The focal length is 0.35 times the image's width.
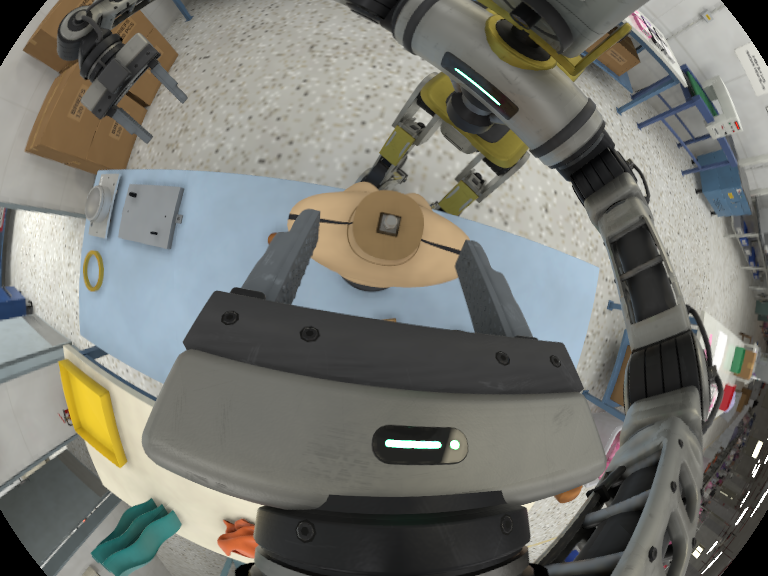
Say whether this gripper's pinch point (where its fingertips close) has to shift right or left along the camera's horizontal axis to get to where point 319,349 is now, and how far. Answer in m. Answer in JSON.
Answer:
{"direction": "left", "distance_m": 0.019}

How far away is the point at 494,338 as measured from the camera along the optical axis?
0.07 meters

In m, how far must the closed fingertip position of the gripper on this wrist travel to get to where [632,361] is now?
0.23

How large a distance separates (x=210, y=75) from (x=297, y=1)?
919 millimetres

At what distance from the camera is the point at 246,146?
4.004 feet

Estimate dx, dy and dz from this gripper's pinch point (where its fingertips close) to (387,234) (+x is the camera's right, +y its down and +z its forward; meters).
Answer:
(-0.002, -0.009, 0.031)

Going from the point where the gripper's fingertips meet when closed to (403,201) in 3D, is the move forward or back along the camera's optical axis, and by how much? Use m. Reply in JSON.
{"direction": "forward", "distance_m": 0.026}

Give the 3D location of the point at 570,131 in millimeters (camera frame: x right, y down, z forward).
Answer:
(221, -185, 224)

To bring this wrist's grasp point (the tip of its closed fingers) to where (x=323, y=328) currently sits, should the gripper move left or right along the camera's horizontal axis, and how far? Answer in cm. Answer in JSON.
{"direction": "left", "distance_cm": 1.9}

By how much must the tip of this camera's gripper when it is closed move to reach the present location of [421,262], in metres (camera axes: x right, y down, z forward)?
(0.028, 0.006, 0.076)

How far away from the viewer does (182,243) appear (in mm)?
565

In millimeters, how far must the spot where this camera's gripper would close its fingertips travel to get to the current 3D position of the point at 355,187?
157

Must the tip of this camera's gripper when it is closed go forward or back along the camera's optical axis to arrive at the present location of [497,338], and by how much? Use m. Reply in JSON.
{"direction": "back", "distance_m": 0.079}

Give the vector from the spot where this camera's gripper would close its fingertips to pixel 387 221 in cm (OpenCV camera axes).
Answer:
(-0.2, -1.3, 1.3)

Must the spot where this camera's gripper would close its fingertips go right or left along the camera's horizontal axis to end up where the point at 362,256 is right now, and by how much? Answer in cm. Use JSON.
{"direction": "left", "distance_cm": 2.1}

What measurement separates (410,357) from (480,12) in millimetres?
395

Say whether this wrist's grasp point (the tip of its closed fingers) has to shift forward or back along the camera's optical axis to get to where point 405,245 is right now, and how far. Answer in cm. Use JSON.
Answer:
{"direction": "forward", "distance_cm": 2.9}

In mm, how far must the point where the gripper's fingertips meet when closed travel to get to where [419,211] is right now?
42

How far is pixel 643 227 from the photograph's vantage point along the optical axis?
0.20 metres

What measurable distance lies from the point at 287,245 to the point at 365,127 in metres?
1.44
